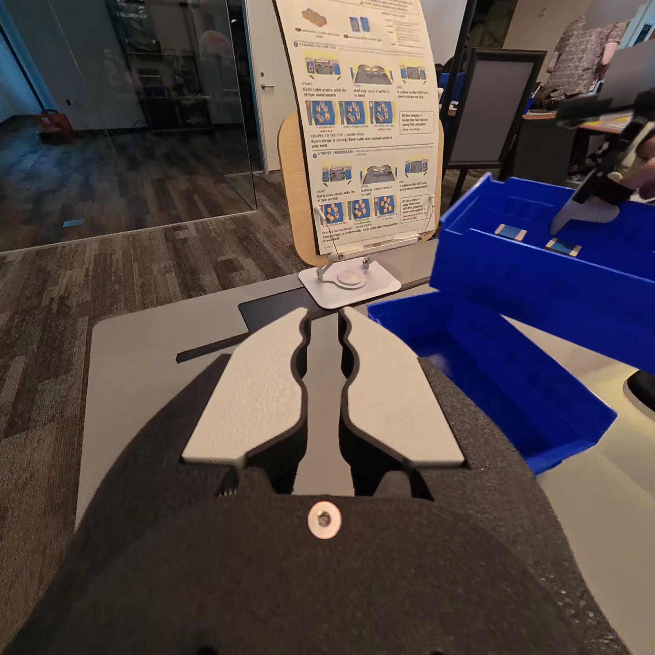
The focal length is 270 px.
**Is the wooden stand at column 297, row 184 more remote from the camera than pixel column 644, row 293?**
Yes

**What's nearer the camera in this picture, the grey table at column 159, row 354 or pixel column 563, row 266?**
Pixel column 563, row 266

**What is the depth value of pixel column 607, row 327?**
Approximately 28.9 centimeters

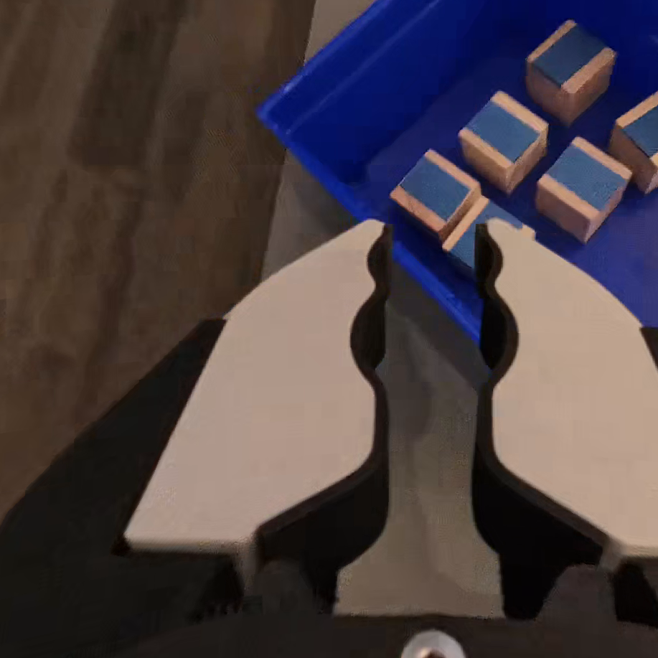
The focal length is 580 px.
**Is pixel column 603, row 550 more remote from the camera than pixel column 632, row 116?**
No

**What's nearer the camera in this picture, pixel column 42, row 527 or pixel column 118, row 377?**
Pixel column 42, row 527

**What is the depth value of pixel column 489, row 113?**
Approximately 32.8 centimeters

